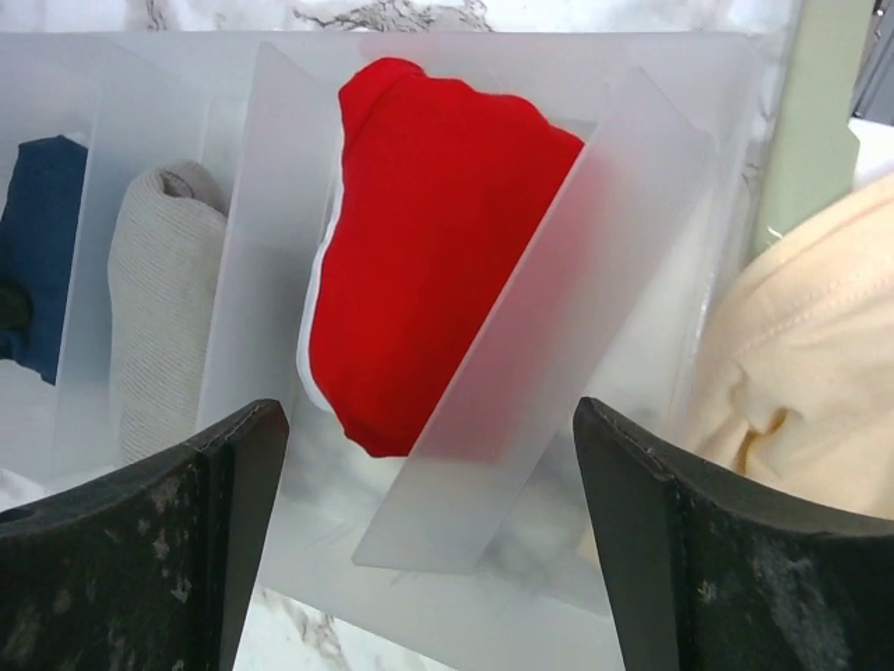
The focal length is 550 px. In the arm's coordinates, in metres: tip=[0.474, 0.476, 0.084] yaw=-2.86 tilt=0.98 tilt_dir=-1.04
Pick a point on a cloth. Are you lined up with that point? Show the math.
Cloth: pixel (439, 241)
Going straight down, the gripper lands at: (490, 401)
Gap right in the picture: about -0.003 m
Gap up in the picture: about 0.051 m
Picture right, in the arm's axes = (cos(yaw), sin(yaw)) = (cos(-2.86), sin(-2.86)) = (-0.961, -0.278)
Picture up, in the arm's axes = (-sin(yaw), cos(yaw)) = (0.278, -0.961)
Move = gap right * picture right + gap up * picture up = -0.003 * (-0.961, -0.278) + 0.051 * (0.278, -0.961) = (0.017, -0.048) m
Goal = tip + move = (0.474, 0.476) + (0.017, -0.048) = (0.491, 0.428) m
Length of the move = sqrt(0.017^2 + (-0.048)^2) = 0.051 m
Lined up (within 0.02 m)? 0.051 >= 0.02, so no
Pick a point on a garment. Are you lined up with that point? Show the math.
Garment: pixel (38, 224)
Going straight down, the gripper lands at: (490, 401)
Gap right in the picture: about -0.188 m
Gap up in the picture: about 0.076 m
Picture right, in the arm's axes = (cos(yaw), sin(yaw)) = (cos(-2.86), sin(-2.86)) = (-0.961, -0.278)
Picture up, in the arm's axes = (-sin(yaw), cos(yaw)) = (0.278, -0.961)
Move = gap right * picture right + gap up * picture up = -0.188 * (-0.961, -0.278) + 0.076 * (0.278, -0.961) = (0.202, -0.021) m
Goal = tip + move = (0.474, 0.476) + (0.202, -0.021) = (0.676, 0.455) m
Length of the move = sqrt(0.202^2 + (-0.021)^2) = 0.203 m
Lined up (within 0.02 m)? 0.203 >= 0.02, so no
